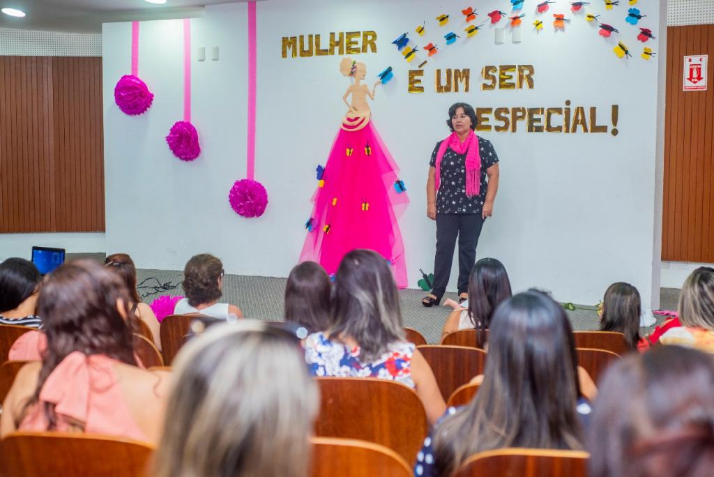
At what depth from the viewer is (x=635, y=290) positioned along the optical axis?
2982mm

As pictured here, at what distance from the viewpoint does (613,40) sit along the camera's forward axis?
17.6 feet

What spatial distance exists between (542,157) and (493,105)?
2.08ft

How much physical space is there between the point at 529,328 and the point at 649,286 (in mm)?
4507

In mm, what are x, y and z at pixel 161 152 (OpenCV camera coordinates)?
(-2153, -948, 7316)

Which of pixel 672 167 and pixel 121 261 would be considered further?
pixel 672 167

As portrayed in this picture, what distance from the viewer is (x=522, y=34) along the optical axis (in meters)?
5.70

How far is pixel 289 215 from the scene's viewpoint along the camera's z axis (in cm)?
680

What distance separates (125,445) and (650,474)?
2.97 feet

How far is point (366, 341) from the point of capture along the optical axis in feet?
6.62

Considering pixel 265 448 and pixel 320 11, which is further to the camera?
pixel 320 11

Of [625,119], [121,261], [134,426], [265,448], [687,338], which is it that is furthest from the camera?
[625,119]

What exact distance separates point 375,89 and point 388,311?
14.9 ft

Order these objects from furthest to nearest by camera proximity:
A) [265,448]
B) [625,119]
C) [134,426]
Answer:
[625,119]
[134,426]
[265,448]

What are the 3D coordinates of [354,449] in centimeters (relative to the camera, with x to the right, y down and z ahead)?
(0, 38, 121)

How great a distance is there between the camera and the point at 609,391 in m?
0.87

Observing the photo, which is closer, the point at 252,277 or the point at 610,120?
the point at 610,120

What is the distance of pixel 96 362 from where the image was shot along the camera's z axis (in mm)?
1543

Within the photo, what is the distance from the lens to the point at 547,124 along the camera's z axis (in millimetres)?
5664

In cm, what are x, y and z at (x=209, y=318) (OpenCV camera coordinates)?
(-61, 33, 274)

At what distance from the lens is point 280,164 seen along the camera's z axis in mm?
6805

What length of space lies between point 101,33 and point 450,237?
19.2ft

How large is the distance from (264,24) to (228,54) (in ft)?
1.67
